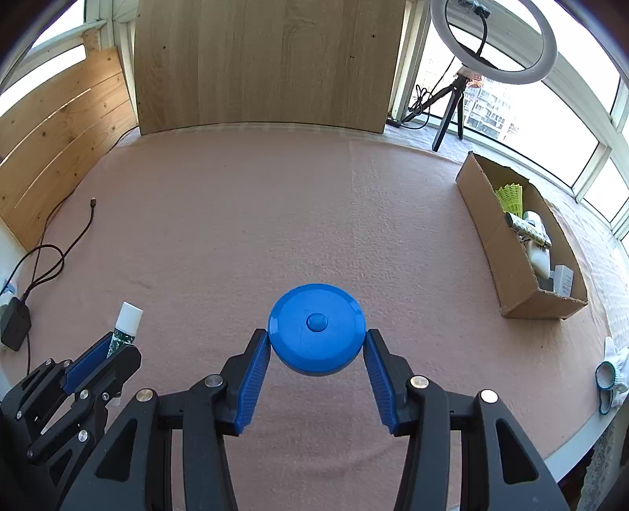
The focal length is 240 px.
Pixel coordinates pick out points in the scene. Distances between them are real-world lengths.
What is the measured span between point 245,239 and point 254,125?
0.298 meters

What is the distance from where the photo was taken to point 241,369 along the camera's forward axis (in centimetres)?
8.5

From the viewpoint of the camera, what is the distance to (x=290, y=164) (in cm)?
32.3

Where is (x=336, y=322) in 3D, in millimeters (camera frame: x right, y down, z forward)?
(10, 24, 118)

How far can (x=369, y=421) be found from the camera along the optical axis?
0.519 ft

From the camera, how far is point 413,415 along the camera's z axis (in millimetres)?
64

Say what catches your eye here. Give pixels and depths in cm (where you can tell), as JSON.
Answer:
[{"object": "round blue disc-shaped case", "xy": [316, 328], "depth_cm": 11.5}, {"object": "adapter", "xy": [14, 328]}, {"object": "open cardboard box", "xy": [507, 251], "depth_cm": 21.4}, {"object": "tripod", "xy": [464, 79]}, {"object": "white glove", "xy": [613, 373]}]

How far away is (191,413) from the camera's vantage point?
0.059 meters

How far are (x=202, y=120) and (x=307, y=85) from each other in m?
0.227

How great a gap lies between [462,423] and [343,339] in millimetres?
67

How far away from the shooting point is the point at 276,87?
354 mm

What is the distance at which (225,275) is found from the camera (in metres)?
0.218

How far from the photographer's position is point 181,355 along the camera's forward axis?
0.565 feet

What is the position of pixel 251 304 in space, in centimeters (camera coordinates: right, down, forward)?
(-5.7, 2.7, 20.5)

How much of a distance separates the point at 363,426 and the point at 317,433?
36 mm

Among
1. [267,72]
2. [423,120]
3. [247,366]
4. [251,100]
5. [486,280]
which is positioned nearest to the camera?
[247,366]

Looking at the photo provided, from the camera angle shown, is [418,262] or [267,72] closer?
[418,262]

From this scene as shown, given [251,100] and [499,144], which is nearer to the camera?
[251,100]
